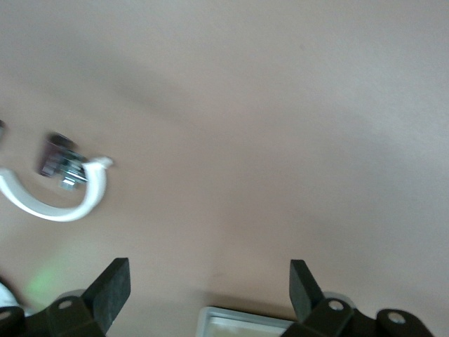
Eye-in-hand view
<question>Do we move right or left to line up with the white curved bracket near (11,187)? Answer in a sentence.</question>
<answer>With the gripper as reference, the white curved bracket near (11,187) sits to the left.</answer>
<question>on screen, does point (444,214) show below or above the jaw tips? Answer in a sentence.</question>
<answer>In the shot, point (444,214) is above the jaw tips.</answer>
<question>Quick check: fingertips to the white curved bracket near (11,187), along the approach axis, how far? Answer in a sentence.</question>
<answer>Projected onto the approach axis, the distance from the fingertips to the white curved bracket near (11,187) comes to 0.259m.</answer>
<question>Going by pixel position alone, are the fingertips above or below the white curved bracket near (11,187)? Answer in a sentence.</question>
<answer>In the photo, the fingertips are below the white curved bracket near (11,187).</answer>
